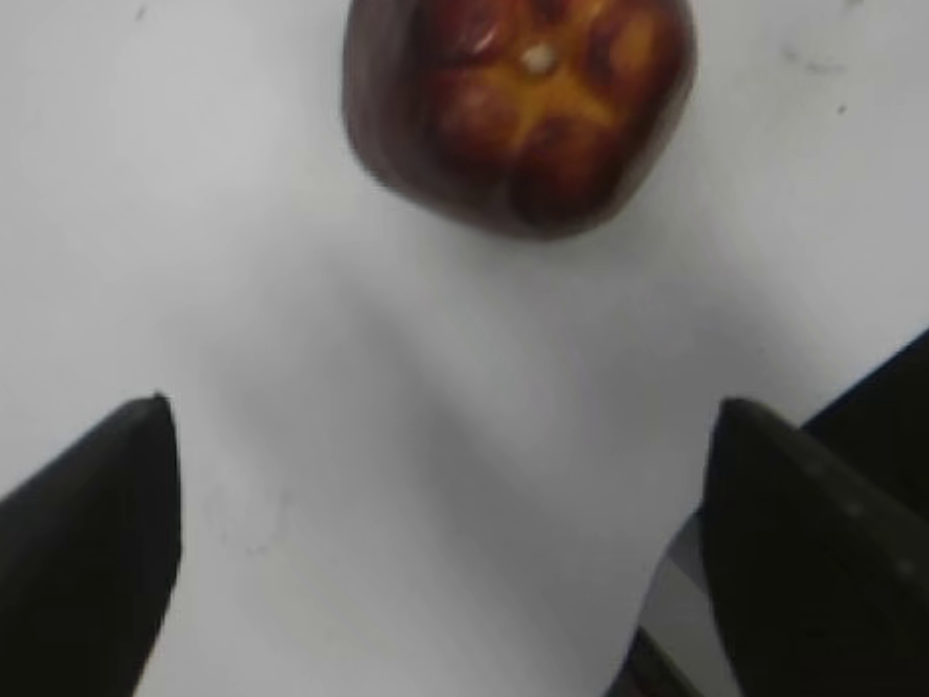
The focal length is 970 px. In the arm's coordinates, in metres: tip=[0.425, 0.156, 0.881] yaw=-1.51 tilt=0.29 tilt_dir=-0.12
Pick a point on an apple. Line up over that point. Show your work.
Apple: pixel (523, 40)
Going straight down, the gripper lands at: (409, 313)
Gap right in the picture ~ 0.016 m
Gap up in the picture ~ 0.058 m
Picture right, in the arm's axes = (cos(yaw), sin(yaw)) = (cos(-1.51), sin(-1.51)) = (0.061, -0.998)
Picture up, in the arm's axes = (-sin(yaw), cos(yaw)) = (0.998, 0.061)
Move = gap right * picture right + gap up * picture up = 0.016 * (0.061, -0.998) + 0.058 * (0.998, 0.061) = (0.059, -0.012) m
Target = tip + move = (0.425, 0.156) + (0.059, -0.012) = (0.484, 0.144) m
Length of the move = sqrt(0.059**2 + (-0.012)**2) = 0.060 m
Lined up to begin with (within 0.02 m)? 0.060 >= 0.02, so no
